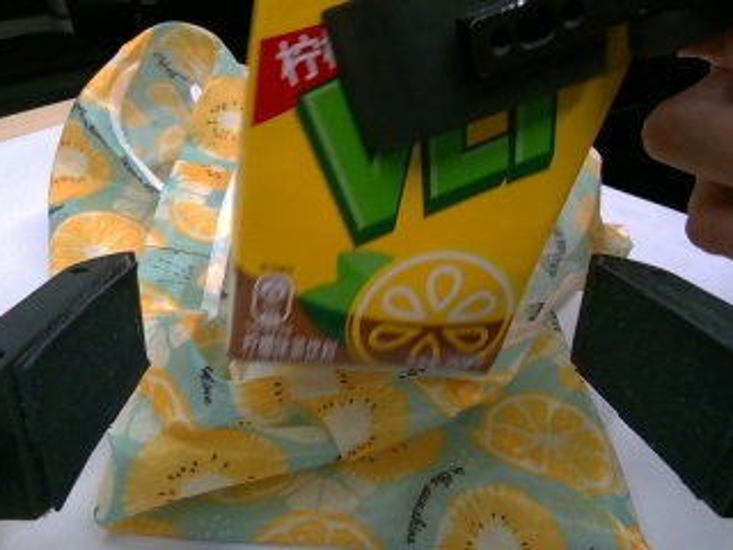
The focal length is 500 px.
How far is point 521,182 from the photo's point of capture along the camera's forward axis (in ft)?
0.27

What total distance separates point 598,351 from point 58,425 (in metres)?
0.10

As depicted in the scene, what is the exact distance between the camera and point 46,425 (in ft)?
0.24

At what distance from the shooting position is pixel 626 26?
0.07 metres

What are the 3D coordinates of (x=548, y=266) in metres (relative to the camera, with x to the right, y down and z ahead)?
(0.067, -0.003, 0.191)

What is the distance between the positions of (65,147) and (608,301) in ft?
0.86

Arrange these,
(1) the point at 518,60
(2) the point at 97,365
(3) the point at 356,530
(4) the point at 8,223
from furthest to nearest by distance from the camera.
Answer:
(4) the point at 8,223, (3) the point at 356,530, (2) the point at 97,365, (1) the point at 518,60

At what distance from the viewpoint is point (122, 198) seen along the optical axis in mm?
242

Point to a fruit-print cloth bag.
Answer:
[301,448]

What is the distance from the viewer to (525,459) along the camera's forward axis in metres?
0.18

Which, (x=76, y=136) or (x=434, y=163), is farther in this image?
(x=76, y=136)

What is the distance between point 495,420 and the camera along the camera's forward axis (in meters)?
0.20

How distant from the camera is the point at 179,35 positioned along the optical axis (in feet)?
0.85

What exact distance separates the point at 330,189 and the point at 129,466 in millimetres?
113

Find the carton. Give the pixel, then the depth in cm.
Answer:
(392, 207), 8.2 cm

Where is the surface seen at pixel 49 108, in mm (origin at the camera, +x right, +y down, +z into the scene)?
(-301, -158, 446)

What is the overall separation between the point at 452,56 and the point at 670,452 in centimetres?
7.8

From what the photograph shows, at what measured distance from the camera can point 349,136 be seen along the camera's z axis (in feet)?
0.25

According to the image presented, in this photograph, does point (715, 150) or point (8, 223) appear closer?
point (715, 150)
